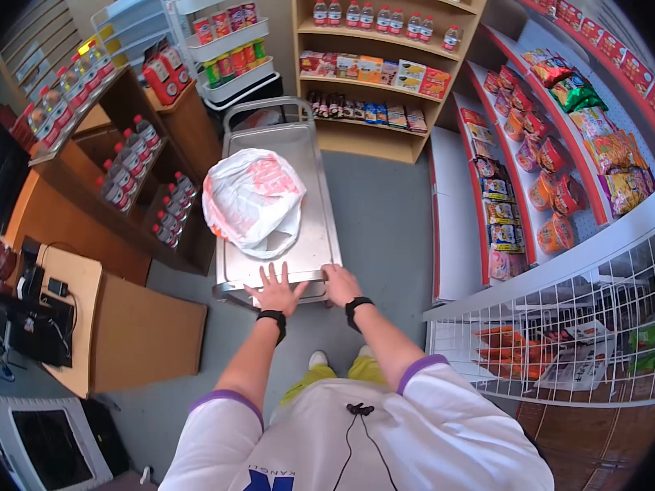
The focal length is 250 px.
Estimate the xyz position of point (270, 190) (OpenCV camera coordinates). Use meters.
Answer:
(-0.206, -0.203, 0.888)

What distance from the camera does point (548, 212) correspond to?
694mm

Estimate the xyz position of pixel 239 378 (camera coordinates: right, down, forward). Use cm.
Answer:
(-12.9, 19.6, 31.7)

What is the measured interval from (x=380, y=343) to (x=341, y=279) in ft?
0.70

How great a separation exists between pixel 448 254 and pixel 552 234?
83.5 cm

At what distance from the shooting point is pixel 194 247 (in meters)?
1.32

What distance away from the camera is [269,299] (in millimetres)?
552

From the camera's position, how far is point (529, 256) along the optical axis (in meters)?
0.68

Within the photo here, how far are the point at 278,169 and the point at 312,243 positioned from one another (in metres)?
0.33

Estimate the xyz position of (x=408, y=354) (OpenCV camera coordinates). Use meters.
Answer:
(0.129, 0.173, 0.358)

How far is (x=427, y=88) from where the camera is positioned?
50.01 inches

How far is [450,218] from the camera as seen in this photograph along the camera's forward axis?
4.939 ft

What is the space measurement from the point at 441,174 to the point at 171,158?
5.813ft

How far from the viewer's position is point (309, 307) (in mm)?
1642

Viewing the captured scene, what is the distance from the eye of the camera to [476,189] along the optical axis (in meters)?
1.20

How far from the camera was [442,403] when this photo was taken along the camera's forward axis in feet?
0.76
